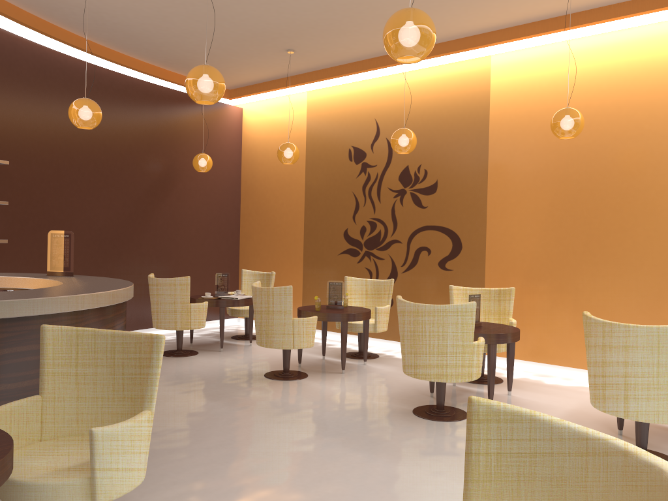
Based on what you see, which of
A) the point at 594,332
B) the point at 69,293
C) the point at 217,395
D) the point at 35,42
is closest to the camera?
the point at 69,293

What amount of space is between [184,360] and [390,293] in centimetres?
271

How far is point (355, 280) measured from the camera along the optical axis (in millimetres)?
7879

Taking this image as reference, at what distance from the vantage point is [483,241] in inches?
289

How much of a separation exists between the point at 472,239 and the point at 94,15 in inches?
207

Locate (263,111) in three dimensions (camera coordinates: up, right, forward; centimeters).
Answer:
(237, -119, 985)

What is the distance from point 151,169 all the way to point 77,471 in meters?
6.83

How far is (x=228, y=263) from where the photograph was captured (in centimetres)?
1003

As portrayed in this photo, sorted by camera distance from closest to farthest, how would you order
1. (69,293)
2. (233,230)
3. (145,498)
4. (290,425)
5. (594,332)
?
(145,498), (69,293), (594,332), (290,425), (233,230)

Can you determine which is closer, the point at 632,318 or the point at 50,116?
the point at 632,318

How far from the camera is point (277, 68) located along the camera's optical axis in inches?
333

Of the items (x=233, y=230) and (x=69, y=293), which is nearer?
(x=69, y=293)

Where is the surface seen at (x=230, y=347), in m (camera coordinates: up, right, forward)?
(-1.33, -1.42, 7.93)

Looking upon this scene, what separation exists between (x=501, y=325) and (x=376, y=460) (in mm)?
2419

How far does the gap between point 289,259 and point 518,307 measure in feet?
12.7

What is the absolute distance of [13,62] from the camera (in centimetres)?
671

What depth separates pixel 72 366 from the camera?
2932 mm

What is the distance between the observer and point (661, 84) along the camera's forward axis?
6.09 metres

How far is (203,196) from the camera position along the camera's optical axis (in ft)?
31.4

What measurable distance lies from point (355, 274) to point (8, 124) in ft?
15.9

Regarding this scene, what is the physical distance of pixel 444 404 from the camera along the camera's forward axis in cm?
535

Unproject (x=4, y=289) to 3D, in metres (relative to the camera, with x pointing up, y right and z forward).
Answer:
(-0.34, -2.91, 5.11)

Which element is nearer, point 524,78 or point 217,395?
point 217,395
